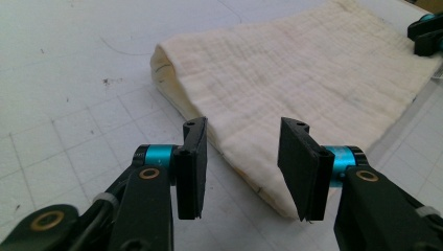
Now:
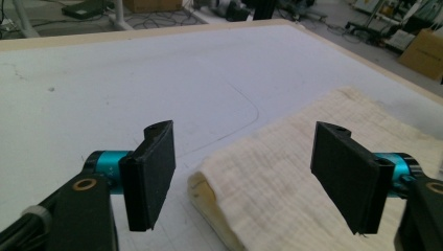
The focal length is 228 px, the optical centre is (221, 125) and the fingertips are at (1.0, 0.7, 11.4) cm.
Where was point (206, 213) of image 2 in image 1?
[171, 96]
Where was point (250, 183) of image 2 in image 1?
[218, 68]
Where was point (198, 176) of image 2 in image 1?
[161, 57]
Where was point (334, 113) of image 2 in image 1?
[326, 21]
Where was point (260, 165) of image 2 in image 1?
[232, 54]
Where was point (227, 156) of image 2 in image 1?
[193, 39]
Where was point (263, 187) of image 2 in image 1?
[234, 74]
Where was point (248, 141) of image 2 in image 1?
[220, 32]
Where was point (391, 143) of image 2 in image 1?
[385, 52]
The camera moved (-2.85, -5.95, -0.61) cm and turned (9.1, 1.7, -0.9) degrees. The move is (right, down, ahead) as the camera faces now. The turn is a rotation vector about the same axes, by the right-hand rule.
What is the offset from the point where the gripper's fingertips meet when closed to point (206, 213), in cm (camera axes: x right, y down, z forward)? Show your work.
In image 1: (171, 96)
Lens distortion: small
Corrected for the turn = (171, 96) rotated by (-9.1, -1.7, 0.9) degrees = (164, 131)
Shift in y = 131 - 213 = -82 px
Pixels from centre = 131 - 125 = 6 px
Depth = (focal length * move down - pixels from centre * move ahead) / shift = (228 * (-5.95) - 6 * (-0.61)) / (-82) = (-1356.6 - (-3.66)) / (-82) = -1352.94 / (-82) = 16.5 cm
Right of the camera = (x - centre x) * depth / focal length = (206 - 221) * 16.5 / 228 = -1.1 cm
Down from the camera = (y - centre y) * depth / focal length = (213 - 125) * 16.5 / 228 = 6.4 cm
From the fingertips = (right, down, depth) - fingertips = (-1.1, 6.4, 16.5) - (1.0, 0.7, 11.4) = (-2.1, 5.7, 5.1) cm
Between the fingers? no
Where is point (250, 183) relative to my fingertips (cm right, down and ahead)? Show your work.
In image 1: (218, 68)
Lens distortion: small
Corrected for the turn = (218, 68) rotated by (-9.1, -1.7, 0.9) degrees = (212, 105)
Shift in y = 105 - 183 = -78 px
Pixels from centre = 105 - 125 = -20 px
Depth = (focal length * move down - pixels from centre * move ahead) / shift = (228 * (-5.95) - (-20) * (-0.61)) / (-78) = (-1356.6 - 12.2) / (-78) = -1368.8 / (-78) = 17.5 cm
Right of the camera = (x - centre x) * depth / focal length = (250 - 221) * 17.5 / 228 = 2.2 cm
Down from the camera = (y - centre y) * depth / focal length = (183 - 125) * 17.5 / 228 = 4.5 cm
From the fingertips = (right, down, depth) - fingertips = (2.2, 4.5, 17.5) - (1.0, 0.7, 11.4) = (1.2, 3.8, 6.1) cm
Between the fingers? no
